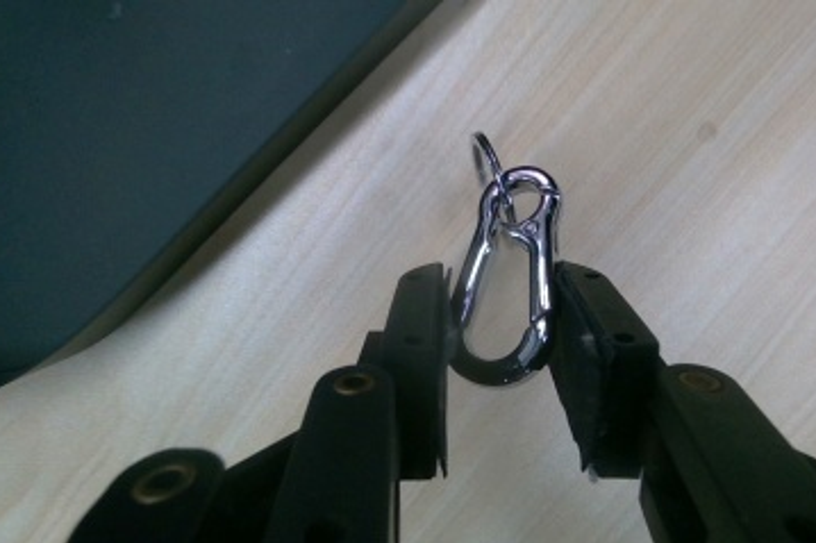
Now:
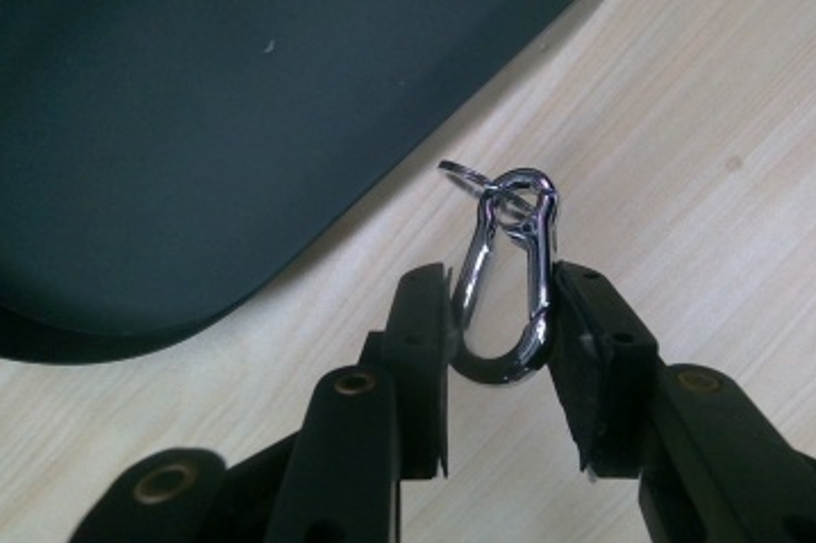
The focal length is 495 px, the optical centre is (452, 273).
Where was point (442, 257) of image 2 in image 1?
[355, 263]
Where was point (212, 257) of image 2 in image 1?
[66, 277]
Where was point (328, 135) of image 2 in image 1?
[200, 118]
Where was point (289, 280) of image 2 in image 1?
[166, 300]
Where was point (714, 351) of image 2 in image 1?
[702, 353]
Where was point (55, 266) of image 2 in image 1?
out of view
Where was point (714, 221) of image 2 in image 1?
[689, 202]
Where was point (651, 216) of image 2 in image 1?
[610, 200]
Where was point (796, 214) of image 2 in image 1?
[787, 189]
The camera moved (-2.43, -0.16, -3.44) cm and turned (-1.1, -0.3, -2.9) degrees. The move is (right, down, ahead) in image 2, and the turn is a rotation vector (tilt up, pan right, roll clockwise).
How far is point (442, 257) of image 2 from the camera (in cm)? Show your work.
Match in image 1: (355, 263)
Lens distortion: small
Without the rotation = (355, 263) rotated by (1.1, 0.3, 2.9) degrees = (358, 249)
Parallax in x = 358 - 442 = -84 px
Pixels from centre = 358 - 452 = -94 px
Depth = (focal length * move right - pixels from centre * move ahead) / parallax = (495 * (-2.43) - (-94) * (-3.44)) / (-84) = (-1202.85 - 323.36) / (-84) = -1526.21 / (-84) = 18.2 cm
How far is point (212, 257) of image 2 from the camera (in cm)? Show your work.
Match in image 1: (66, 277)
Lens distortion: small
Without the rotation = (66, 277) rotated by (1.1, 0.3, 2.9) degrees = (71, 248)
Parallax in x = 71 - 212 = -141 px
Pixels from centre = 71 - 452 = -381 px
Depth = (focal length * move right - pixels from centre * move ahead) / parallax = (495 * (-2.43) - (-381) * (-3.44)) / (-141) = (-1202.85 - 1310.64) / (-141) = -2513.49 / (-141) = 17.8 cm
